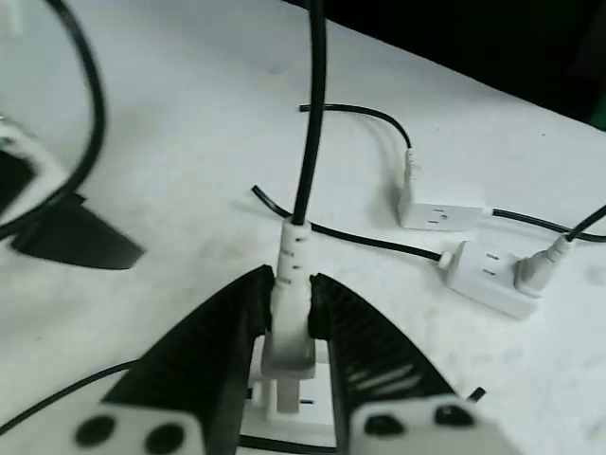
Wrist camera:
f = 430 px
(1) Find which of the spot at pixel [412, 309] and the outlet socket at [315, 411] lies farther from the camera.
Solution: The spot at pixel [412, 309].
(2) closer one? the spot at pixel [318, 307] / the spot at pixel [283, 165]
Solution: The spot at pixel [318, 307].
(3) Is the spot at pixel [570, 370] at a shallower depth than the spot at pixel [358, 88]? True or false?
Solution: True.
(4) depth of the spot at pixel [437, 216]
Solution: About 0.272 meters.
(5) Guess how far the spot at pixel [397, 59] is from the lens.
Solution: About 0.429 meters.
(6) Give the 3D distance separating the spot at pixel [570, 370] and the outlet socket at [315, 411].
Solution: About 0.137 meters.
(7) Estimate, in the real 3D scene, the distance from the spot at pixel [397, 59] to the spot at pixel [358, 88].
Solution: About 0.068 meters.
